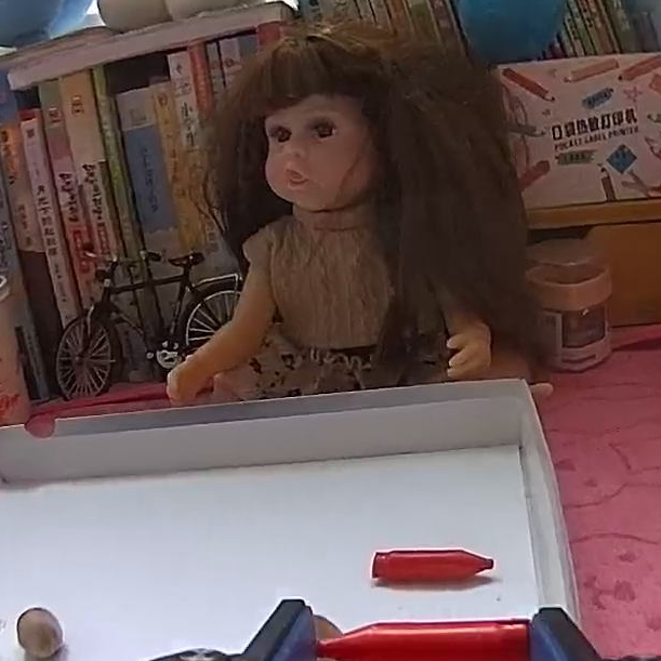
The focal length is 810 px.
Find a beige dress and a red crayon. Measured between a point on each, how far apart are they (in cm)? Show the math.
Beige dress: pixel (325, 273), depth ~ 44.8 cm
Red crayon: pixel (397, 566), depth ~ 30.0 cm
Gap across the image ~ 14.7 cm
Depth gap = 44.8 - 30.0 = 14.8 cm
Total distance = sqrt(gap across the image**2 + depth gap**2) = sqrt(14.7**2 + 14.8**2) = 20.9 cm
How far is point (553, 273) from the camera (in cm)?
46.7
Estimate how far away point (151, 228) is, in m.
0.551
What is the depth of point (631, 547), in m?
0.310
